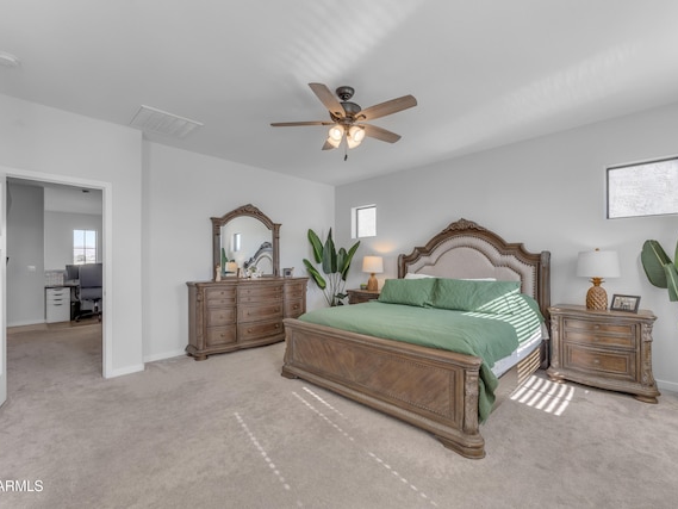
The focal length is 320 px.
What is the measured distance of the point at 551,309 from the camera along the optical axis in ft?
11.2

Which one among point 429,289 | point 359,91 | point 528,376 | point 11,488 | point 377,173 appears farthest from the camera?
point 377,173

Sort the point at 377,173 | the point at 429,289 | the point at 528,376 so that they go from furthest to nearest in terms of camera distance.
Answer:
the point at 377,173 → the point at 429,289 → the point at 528,376

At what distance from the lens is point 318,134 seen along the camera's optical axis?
3.80 m

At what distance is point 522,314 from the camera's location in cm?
330

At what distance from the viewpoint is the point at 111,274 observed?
3.52 meters

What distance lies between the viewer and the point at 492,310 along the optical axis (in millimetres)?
3452

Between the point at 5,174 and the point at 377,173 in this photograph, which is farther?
the point at 377,173

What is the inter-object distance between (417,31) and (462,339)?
83.5 inches

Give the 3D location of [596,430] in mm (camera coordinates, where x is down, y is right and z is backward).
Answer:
(1314, 1918, -2383)

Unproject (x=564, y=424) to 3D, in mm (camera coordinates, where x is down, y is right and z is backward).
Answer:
(1321, 1747, -2481)

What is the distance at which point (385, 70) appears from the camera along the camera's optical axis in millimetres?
2538

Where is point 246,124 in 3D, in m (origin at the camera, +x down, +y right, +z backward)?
(-1.45, -1.03, -3.57)

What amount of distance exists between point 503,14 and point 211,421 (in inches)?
138

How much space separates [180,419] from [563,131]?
4943 mm

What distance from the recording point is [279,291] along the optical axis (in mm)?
4959

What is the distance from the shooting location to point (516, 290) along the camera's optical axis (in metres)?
3.56

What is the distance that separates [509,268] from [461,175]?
4.88 ft

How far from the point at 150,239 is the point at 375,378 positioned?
3.37 metres

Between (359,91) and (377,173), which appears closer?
(359,91)

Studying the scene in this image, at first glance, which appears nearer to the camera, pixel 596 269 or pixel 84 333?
pixel 596 269

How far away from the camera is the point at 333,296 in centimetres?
636

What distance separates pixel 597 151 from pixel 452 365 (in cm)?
311
